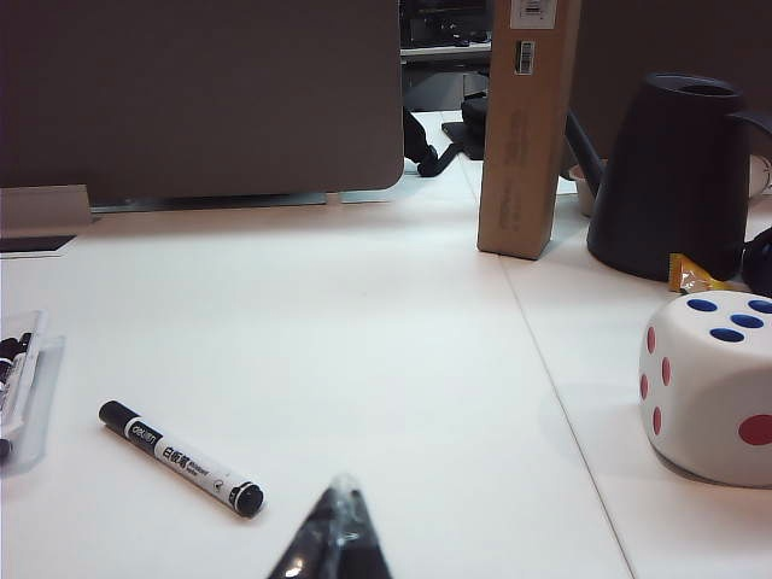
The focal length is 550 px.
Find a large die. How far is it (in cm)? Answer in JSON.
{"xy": [706, 349], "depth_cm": 27.2}
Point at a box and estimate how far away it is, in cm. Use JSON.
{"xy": [534, 30], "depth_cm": 48.3}
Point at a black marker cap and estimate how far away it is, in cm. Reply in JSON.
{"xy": [113, 413], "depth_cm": 34.8}
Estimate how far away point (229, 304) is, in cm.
50.2
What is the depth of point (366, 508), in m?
0.29
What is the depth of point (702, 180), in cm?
47.2
